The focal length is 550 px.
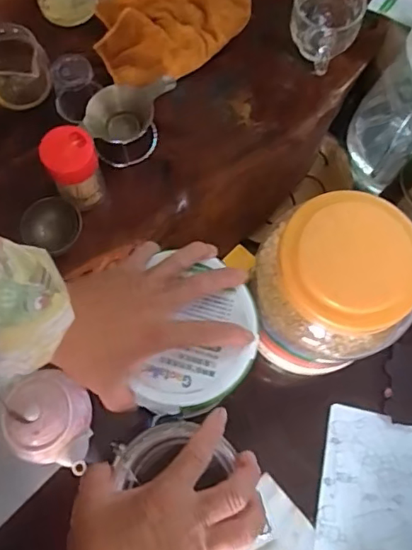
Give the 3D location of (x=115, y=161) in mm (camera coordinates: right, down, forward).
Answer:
(-101, -126, 594)

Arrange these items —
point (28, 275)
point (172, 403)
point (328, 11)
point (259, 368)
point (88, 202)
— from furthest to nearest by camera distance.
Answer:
1. point (259, 368)
2. point (328, 11)
3. point (88, 202)
4. point (172, 403)
5. point (28, 275)

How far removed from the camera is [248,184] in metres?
0.606

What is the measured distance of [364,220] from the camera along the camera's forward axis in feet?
1.479

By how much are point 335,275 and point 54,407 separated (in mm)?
292

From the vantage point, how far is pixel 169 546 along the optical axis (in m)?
0.358

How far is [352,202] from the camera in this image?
45.7 centimetres

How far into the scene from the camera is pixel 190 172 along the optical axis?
60.0 centimetres

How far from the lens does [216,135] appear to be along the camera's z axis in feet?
2.017

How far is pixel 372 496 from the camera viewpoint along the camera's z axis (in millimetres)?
598

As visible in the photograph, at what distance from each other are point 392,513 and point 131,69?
555 millimetres

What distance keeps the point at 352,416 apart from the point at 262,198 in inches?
10.16

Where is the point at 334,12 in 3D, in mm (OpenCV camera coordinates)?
(150, -307, 617)

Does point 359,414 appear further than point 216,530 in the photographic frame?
Yes

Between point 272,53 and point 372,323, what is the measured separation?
377 mm

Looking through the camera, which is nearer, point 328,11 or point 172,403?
point 172,403

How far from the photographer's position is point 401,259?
0.442 meters

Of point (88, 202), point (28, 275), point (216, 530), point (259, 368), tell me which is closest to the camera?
point (28, 275)

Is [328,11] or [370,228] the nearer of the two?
[370,228]

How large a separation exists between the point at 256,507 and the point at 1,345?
213mm

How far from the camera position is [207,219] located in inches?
23.86

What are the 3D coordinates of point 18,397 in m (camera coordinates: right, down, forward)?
(-0.180, 0.116, 0.531)

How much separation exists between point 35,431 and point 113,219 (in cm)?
22.5
